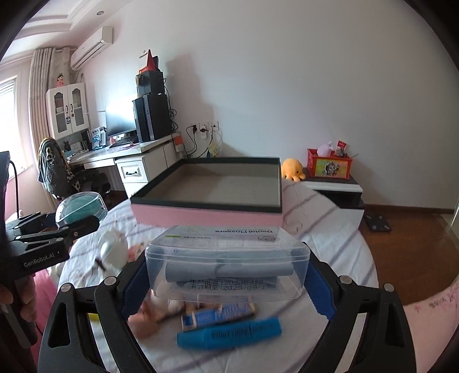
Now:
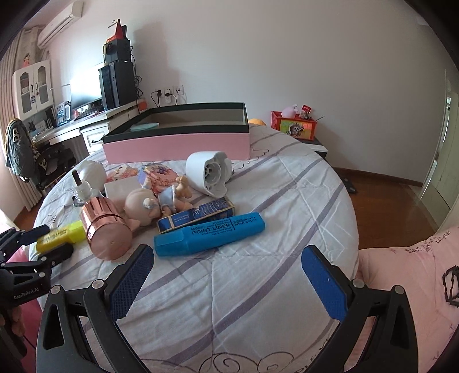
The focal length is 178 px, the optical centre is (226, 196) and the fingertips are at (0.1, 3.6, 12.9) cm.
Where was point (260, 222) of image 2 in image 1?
[277, 330]
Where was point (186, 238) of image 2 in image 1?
[205, 340]
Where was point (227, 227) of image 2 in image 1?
[245, 333]
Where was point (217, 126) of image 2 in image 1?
[250, 206]
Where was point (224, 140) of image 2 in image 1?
[255, 220]
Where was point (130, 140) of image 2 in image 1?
[158, 207]
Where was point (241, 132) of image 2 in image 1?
[274, 213]
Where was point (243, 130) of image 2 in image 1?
[276, 211]
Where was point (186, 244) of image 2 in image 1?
[206, 345]
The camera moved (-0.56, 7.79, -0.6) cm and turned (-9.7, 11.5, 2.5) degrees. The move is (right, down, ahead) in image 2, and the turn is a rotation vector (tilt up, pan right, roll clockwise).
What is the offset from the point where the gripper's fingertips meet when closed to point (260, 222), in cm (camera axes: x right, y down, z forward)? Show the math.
Match in image 1: (277, 330)
Lens distortion: too large to triangulate
Depth by eye ≈ 16.3 cm
Right of the camera = (x − centre x) × depth / focal length = (260 − 226) × 16.3 / 178 = 3.1 cm
Down from the camera = (y − centre y) × depth / focal length = (222 − 196) × 16.3 / 178 = 2.4 cm
Offset = (right, down, depth) − fingertips = (3.1, 2.4, 16.3) − (0.1, 3.6, 12.9) = (3.0, -1.2, 3.4) cm
Between the fingers? no
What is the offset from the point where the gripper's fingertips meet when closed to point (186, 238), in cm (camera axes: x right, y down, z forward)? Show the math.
Match in image 1: (205, 340)
Lens distortion: too large to triangulate
Depth by eye ≈ 14.5 cm
Right of the camera ≈ -3.4 cm
Down from the camera ≈ 3.6 cm
Offset = (right, down, depth) − fingertips = (-3.4, 3.6, 14.5) − (0.1, 3.6, 12.9) = (-3.5, 0.0, 1.6) cm
Between the fingers? no
